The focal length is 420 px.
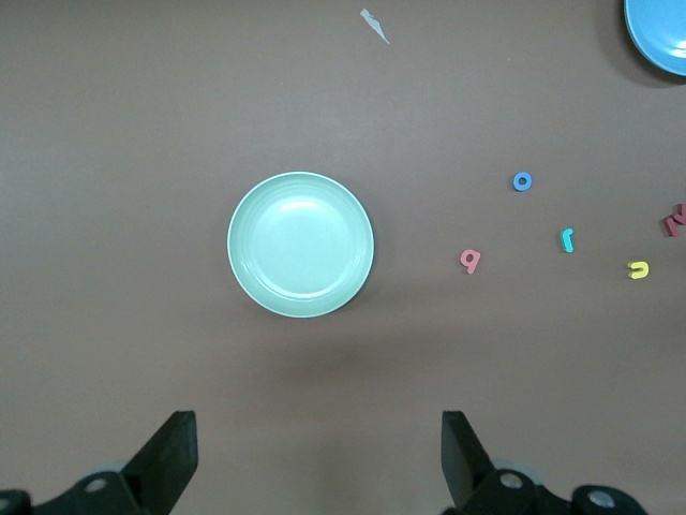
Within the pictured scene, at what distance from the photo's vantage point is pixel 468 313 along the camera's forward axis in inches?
23.53

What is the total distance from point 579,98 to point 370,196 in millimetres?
309

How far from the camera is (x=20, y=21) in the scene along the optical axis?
0.55 m

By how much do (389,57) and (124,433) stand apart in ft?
2.20

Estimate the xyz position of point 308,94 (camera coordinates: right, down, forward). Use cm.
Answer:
(-5.1, -22.4, 55.5)

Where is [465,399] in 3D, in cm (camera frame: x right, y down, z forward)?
(17.8, 20.5, 61.7)

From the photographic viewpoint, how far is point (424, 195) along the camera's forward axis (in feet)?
1.88

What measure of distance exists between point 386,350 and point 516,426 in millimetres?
231

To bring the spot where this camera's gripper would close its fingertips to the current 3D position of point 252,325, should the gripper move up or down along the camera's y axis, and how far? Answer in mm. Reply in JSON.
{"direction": "down", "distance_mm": 30}

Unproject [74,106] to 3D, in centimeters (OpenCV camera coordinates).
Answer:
(-37.1, -21.2, 56.1)

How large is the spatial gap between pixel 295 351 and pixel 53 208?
1.308 ft

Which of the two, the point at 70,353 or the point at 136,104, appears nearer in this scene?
the point at 136,104

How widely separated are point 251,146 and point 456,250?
31.8 cm

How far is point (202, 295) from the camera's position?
59.8 cm

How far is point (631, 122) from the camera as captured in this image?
0.56m

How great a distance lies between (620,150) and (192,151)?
23.04 inches

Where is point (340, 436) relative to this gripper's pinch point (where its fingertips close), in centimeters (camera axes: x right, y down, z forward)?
(0.1, 20.1, 46.3)

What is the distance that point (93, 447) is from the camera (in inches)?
25.05

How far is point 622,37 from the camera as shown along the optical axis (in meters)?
0.54

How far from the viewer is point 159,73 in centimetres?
55.3

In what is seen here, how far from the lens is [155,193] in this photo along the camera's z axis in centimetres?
57.7

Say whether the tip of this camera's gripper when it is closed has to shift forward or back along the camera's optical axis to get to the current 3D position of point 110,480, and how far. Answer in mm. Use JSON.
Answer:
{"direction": "back", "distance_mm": 59}

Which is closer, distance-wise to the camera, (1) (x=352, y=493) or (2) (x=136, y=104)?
(2) (x=136, y=104)

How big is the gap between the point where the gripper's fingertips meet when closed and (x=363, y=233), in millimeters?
414

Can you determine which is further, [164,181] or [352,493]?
[352,493]
